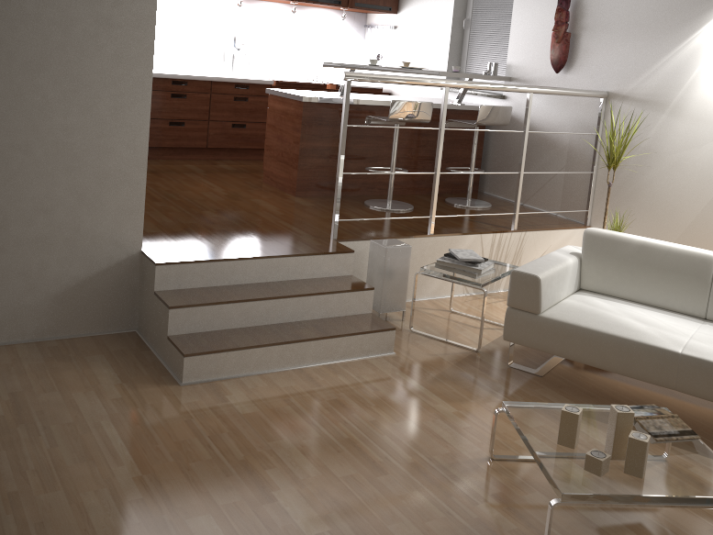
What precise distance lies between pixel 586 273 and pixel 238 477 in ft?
7.92

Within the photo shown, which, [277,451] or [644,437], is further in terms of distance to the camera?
[277,451]

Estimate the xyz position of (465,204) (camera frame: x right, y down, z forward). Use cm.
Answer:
(89, -52, 654)

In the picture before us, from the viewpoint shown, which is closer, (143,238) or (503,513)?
(503,513)

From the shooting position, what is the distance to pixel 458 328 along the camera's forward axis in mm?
5061

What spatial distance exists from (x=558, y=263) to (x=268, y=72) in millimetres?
4820

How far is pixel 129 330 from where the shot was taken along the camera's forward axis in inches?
178

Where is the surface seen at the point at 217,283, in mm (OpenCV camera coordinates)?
(-751, 79, 4432)

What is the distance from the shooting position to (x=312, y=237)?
5063 mm

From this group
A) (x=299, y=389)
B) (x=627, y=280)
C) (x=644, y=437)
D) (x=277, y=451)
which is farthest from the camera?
(x=627, y=280)

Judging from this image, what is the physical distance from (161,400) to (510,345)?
1.88 metres

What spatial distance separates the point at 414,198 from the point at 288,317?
253cm

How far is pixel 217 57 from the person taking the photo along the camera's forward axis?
311 inches

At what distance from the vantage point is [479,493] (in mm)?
3258

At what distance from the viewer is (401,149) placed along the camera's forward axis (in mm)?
6667

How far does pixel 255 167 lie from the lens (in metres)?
7.47

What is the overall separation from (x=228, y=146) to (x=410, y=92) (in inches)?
76.9

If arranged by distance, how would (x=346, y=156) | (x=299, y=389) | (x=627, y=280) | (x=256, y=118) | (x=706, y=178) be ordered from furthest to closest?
(x=256, y=118), (x=346, y=156), (x=706, y=178), (x=627, y=280), (x=299, y=389)

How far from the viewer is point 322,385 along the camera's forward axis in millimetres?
4066

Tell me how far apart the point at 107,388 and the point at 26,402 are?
1.16 feet

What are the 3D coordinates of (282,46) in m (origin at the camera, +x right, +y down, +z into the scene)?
(-0.79, -2.34, 8.32)

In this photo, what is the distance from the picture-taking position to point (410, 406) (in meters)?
3.94

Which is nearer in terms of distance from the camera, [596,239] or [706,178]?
[596,239]
